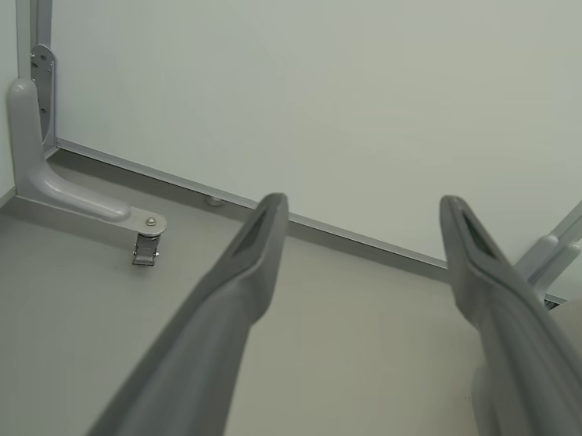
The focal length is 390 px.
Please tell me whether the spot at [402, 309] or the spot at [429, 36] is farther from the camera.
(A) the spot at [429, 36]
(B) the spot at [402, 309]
B
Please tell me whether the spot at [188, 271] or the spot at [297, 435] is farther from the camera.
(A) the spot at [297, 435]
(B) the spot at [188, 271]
B
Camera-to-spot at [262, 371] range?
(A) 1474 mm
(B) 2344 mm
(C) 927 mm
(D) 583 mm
D
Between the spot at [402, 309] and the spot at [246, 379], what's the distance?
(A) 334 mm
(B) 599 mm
A
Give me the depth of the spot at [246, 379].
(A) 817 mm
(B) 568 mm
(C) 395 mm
B
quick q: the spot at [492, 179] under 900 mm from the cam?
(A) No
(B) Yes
B
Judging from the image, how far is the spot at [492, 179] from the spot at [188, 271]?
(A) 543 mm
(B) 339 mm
A
